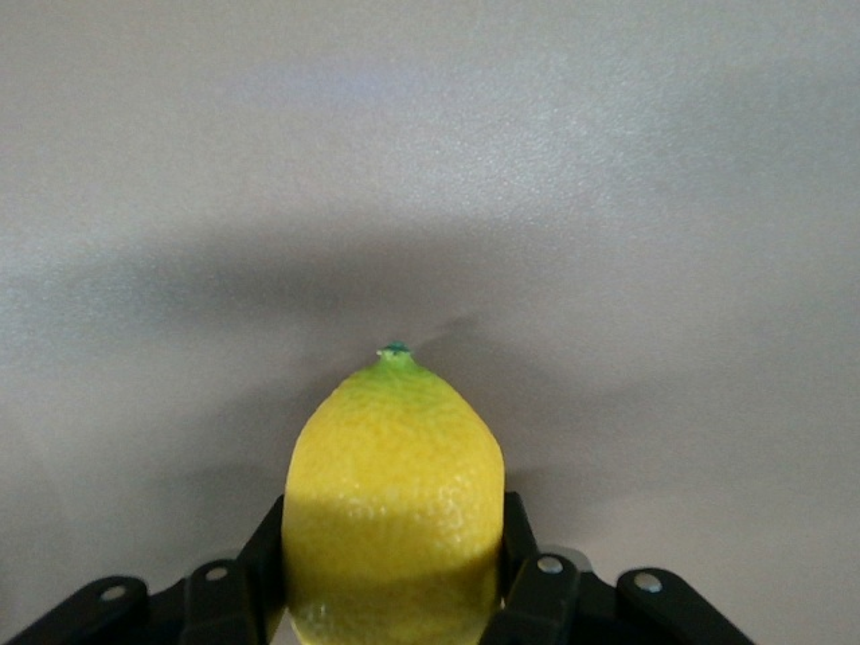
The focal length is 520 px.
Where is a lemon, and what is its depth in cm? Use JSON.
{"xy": [395, 496], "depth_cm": 11.8}
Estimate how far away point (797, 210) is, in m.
0.157
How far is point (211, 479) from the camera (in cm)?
17.3
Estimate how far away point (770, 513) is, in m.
0.177
